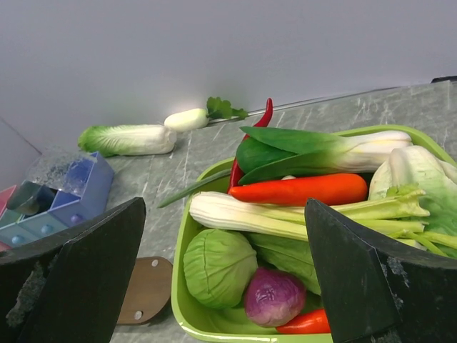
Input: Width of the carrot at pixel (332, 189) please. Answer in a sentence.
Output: It measures about 3.4 centimetres.
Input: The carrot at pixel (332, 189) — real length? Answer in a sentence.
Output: I'd say 16.9 centimetres.
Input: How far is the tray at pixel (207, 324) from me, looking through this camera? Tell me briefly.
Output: About 34.3 centimetres from the camera.
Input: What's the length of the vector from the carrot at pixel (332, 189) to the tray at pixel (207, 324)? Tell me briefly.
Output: Somewhere around 22.8 centimetres.
